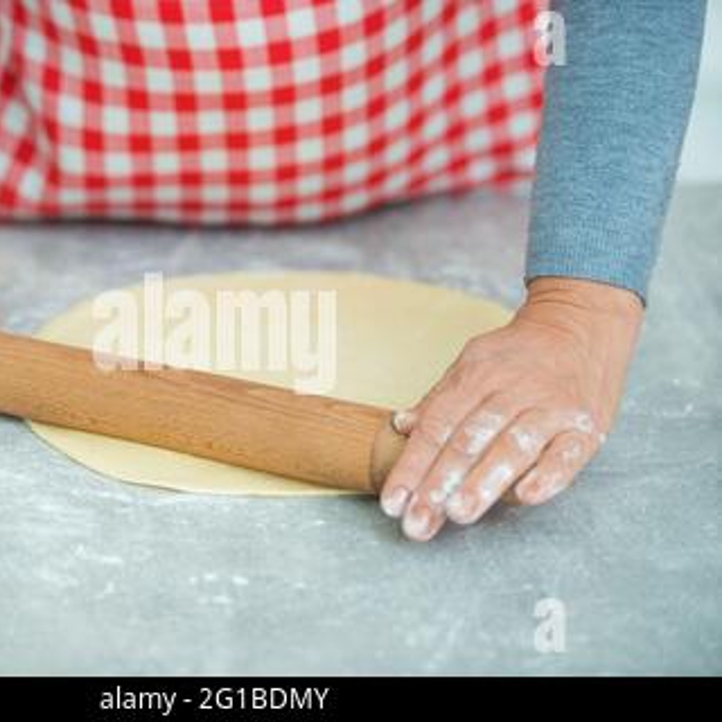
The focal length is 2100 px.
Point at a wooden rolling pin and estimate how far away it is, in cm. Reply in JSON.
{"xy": [163, 409], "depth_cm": 128.3}
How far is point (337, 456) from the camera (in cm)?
123.3
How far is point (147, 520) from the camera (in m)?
1.249
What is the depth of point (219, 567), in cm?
120.8
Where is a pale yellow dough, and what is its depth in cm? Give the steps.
Position in the image: (366, 371)
Edges: (59, 447), (502, 307)
Size in the image = √((502 - 59)² + (447 - 307)²) = 465 px
Actual size ≈ 31.2 cm
Depth = focal length × actual size / size in the image = 2100 × 31.2 / 465 = 140.9 cm
